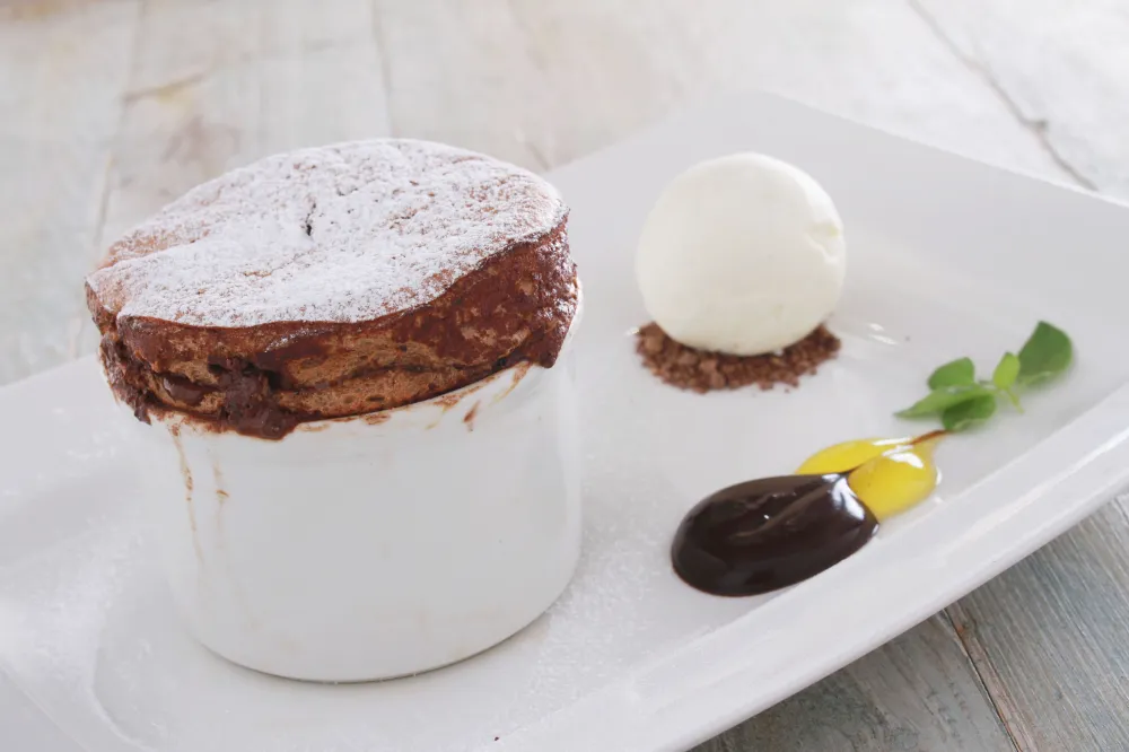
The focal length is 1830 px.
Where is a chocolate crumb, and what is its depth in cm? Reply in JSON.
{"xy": [728, 365], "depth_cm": 45.7}
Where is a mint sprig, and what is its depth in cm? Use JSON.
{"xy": [1003, 383], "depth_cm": 41.1}
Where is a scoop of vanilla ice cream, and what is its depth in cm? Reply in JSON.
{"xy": [742, 255], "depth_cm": 44.3}
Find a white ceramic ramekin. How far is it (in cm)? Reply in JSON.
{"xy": [374, 528], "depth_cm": 34.0}
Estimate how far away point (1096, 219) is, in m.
0.432
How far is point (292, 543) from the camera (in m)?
0.341
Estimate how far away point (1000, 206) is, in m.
0.454
